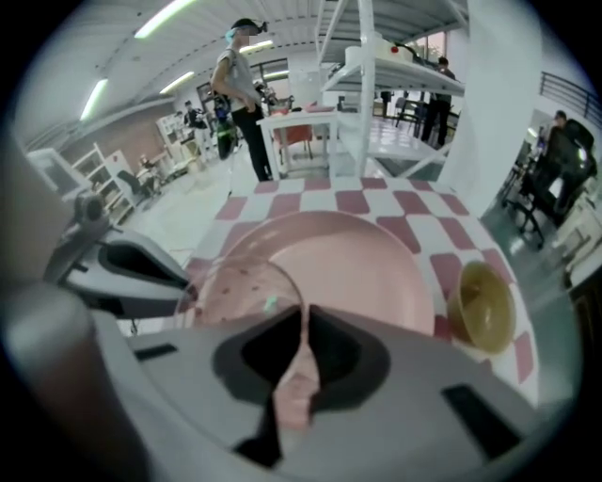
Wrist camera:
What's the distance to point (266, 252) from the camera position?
The depth of point (266, 252) is 0.206 m.
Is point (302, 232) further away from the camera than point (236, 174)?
no
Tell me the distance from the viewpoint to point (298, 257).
The photo places point (298, 257) at a depth of 0.204 m.
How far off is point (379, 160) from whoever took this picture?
Seen from the camera, point (379, 160) lies at a depth of 1.462 m.
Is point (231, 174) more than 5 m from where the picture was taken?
no
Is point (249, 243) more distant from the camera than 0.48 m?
no
